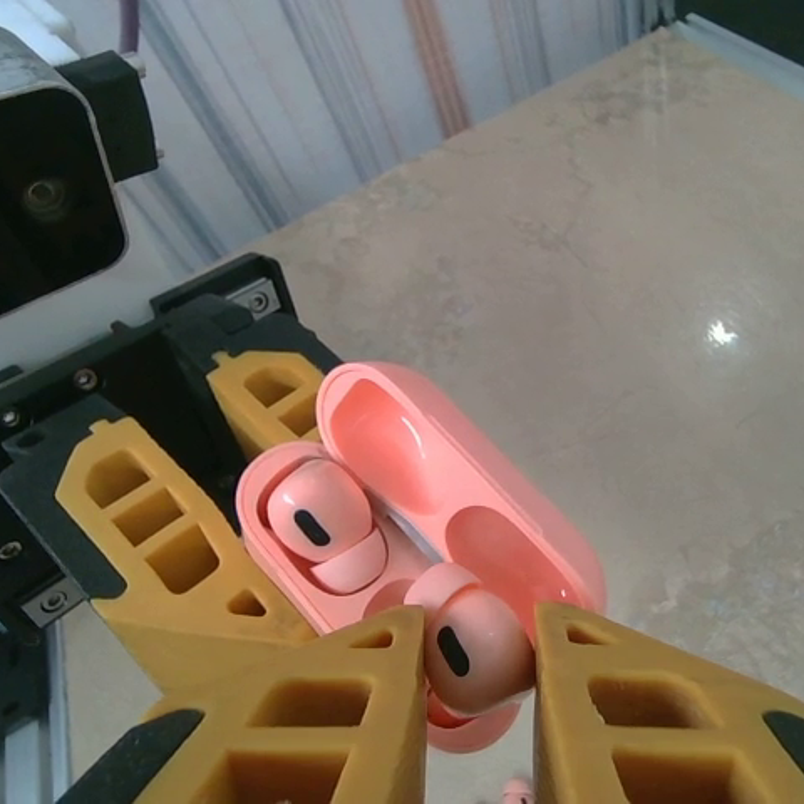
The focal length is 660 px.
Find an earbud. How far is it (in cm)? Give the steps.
Pixel: (320, 518)
Edge pixels: (287, 477), (378, 576)
Apparent span = √((378 − 287)² + (576 − 477)²) = 134 px
Real span ≈ 2.2 cm
Depth = focal length × real span / apparent span = 660 × 2.2 / 134 = 10.8 cm
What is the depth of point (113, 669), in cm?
42.1
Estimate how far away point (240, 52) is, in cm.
59.3
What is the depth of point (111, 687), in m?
0.41
